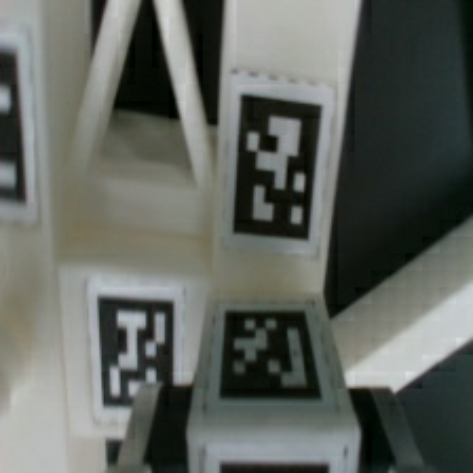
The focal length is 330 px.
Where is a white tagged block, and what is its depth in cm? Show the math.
Pixel: (269, 391)
Edges: (195, 387), (345, 387)
Size in pixels = 345 - 195 = 150 px
Physical size: about 2.9 cm
Distance = focal length * physical size / size in pixels = 330 * 2.9 / 150 = 6.4 cm
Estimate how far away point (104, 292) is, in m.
0.088
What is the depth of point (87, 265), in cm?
8.7
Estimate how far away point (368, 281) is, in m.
0.202
